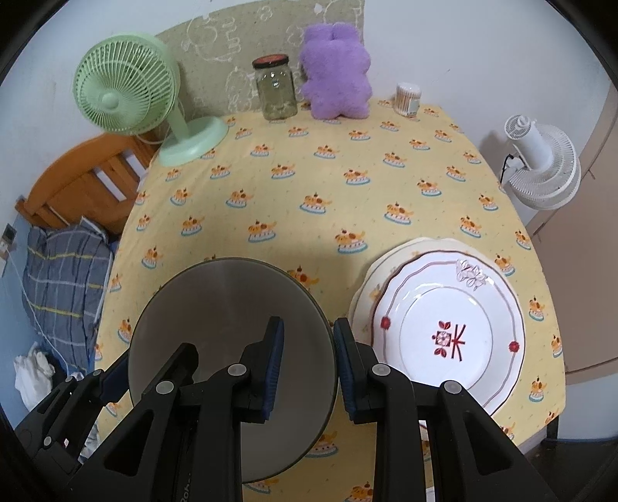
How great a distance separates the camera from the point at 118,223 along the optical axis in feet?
2.414

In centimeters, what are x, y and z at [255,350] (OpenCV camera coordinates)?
(-2.1, 3.5, 9.0)

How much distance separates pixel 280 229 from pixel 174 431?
0.273m

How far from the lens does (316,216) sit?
1.024 ft

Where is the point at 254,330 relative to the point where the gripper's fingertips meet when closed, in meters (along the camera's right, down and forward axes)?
(-0.034, 0.005, 0.014)

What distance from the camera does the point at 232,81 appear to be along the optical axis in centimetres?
40.7

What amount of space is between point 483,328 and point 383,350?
0.418ft

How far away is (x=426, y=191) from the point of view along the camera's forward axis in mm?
319

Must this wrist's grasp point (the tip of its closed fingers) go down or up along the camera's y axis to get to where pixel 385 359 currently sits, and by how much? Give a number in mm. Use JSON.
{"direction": "down", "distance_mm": 43}

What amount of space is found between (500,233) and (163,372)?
42.7 cm

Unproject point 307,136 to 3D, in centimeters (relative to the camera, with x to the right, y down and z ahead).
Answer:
(0.1, -23.8, 39.7)

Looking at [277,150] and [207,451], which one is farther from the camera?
[277,150]

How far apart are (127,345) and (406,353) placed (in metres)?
0.350

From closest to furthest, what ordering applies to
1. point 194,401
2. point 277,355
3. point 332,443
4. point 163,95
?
point 194,401, point 277,355, point 332,443, point 163,95

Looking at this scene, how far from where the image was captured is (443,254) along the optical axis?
0.217m

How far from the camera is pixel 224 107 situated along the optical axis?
1.536 feet

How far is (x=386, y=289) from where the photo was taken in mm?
206

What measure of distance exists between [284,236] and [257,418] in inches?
9.94

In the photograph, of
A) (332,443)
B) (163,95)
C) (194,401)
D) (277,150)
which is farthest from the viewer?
(277,150)

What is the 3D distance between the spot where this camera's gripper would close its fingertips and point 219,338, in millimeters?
65

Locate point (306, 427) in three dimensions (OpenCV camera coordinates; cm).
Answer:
(0.0, 7.8, 9.4)

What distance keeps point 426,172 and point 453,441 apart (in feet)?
1.282

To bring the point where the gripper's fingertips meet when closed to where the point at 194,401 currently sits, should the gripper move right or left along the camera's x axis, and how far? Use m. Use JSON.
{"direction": "left", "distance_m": 0.039}

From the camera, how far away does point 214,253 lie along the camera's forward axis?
301 millimetres

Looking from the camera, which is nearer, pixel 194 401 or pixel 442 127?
pixel 194 401

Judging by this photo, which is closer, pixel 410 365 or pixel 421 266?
pixel 410 365

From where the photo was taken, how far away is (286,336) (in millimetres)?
127
